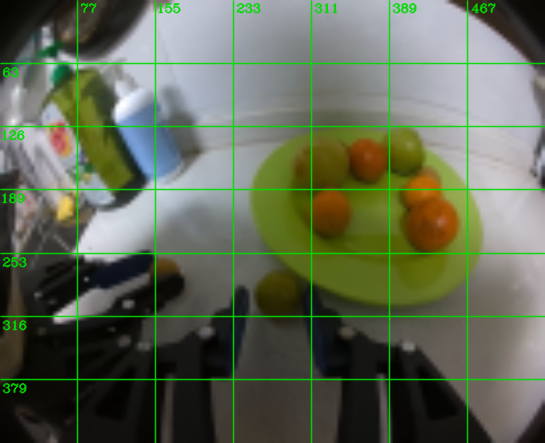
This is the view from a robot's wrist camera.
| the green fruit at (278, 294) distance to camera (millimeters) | 113 |
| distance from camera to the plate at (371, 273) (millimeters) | 123 |
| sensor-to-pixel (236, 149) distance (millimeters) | 275 |
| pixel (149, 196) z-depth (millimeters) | 245 |
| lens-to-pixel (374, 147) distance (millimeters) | 164 |
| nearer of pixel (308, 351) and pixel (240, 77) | pixel (308, 351) |
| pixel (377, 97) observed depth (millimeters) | 212 |
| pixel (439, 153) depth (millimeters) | 218 |
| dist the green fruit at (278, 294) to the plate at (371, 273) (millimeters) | 61 |
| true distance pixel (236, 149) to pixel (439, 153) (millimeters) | 297 |
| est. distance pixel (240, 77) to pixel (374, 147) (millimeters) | 191 |
